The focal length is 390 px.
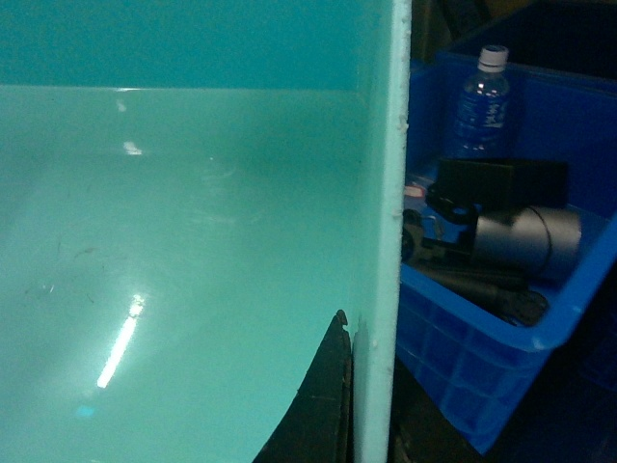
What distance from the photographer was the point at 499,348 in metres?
0.255

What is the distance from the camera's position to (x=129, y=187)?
0.633ft

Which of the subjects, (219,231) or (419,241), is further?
(419,241)

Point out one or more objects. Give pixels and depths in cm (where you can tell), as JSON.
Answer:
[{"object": "grey cylinder", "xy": [525, 241], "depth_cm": 44.6}, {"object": "capped water bottle", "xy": [485, 101]}]

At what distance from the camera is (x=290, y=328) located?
0.542 ft

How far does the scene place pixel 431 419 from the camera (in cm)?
6.7

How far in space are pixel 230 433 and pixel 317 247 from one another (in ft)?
0.278

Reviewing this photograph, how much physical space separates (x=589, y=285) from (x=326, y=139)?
223 mm

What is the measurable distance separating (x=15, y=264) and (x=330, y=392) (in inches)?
7.54

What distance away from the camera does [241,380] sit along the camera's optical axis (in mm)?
162

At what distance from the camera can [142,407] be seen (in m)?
0.163

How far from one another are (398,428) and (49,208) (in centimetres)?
20.4

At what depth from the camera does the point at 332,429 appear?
2.53 inches

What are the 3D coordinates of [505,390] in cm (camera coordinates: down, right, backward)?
(10.8, 13.7, -27.8)

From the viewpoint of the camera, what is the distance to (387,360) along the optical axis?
0.069 m

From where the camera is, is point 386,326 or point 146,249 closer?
point 386,326

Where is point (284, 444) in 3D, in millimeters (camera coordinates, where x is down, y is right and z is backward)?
(33, -5, -62)
